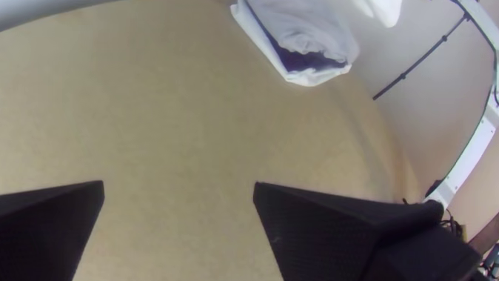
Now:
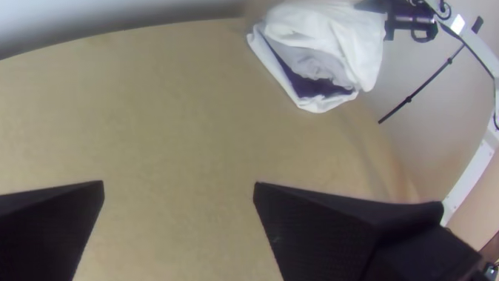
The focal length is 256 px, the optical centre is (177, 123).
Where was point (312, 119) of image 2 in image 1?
[303, 95]
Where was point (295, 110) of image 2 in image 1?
[283, 85]
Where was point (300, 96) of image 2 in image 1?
[288, 70]
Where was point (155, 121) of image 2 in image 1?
[129, 99]
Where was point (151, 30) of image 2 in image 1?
[127, 5]
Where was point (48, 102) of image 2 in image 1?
[16, 86]
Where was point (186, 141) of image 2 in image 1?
[164, 120]
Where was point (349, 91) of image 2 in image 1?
[341, 64]
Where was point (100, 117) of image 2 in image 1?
[70, 98]
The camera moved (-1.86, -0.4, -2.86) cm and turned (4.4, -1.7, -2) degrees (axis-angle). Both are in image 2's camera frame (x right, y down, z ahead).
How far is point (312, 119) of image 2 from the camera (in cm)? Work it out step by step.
Same point in image 1: (303, 95)
Lens distortion: too large to triangulate
Depth by eye: about 45.2 cm
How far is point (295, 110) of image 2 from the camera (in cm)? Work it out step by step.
Same point in image 1: (283, 85)
Lens distortion: too large to triangulate
Depth by eye: about 44.7 cm
